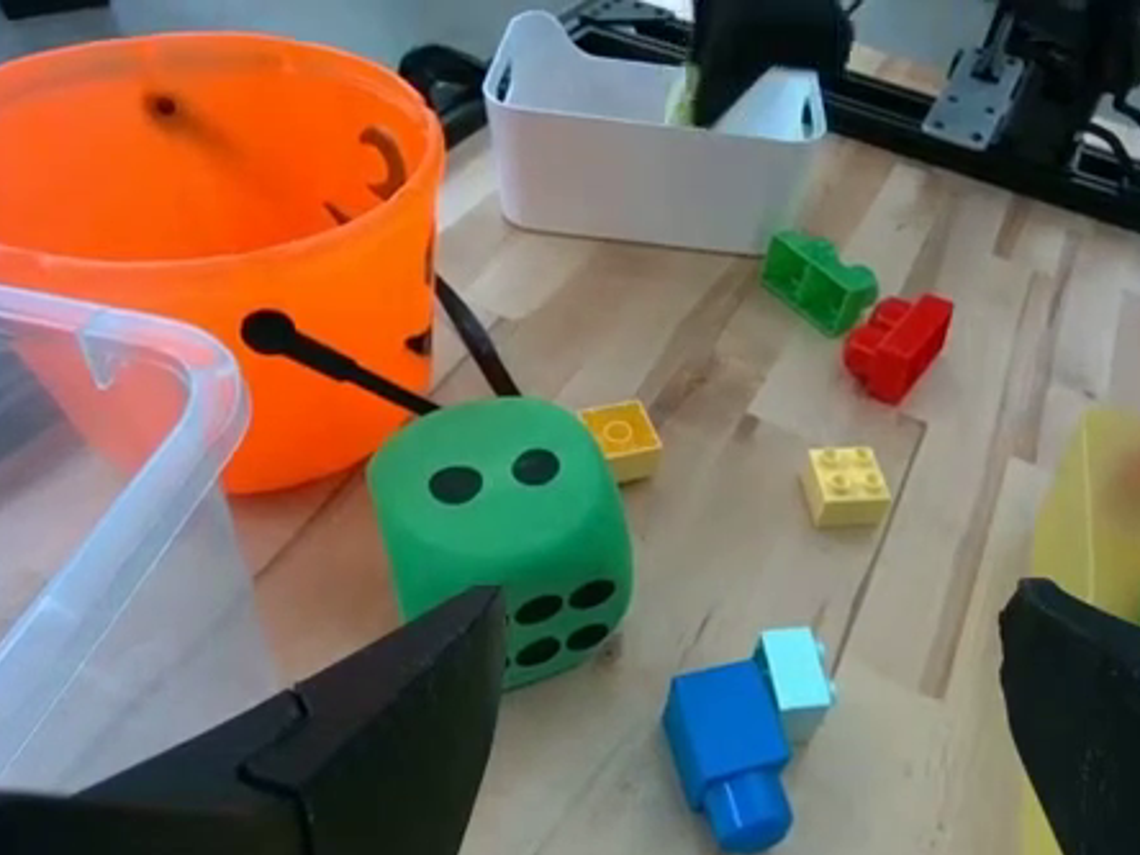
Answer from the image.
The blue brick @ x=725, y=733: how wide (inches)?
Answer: Approx. 1.5 inches.
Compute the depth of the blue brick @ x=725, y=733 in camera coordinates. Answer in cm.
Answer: Approx. 28.2 centimetres.
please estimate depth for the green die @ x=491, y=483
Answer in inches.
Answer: Approx. 10.9 inches.
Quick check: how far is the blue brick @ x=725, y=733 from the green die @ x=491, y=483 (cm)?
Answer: Approx. 11.5 centimetres.
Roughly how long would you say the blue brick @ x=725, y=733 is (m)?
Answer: Approx. 0.060 metres.
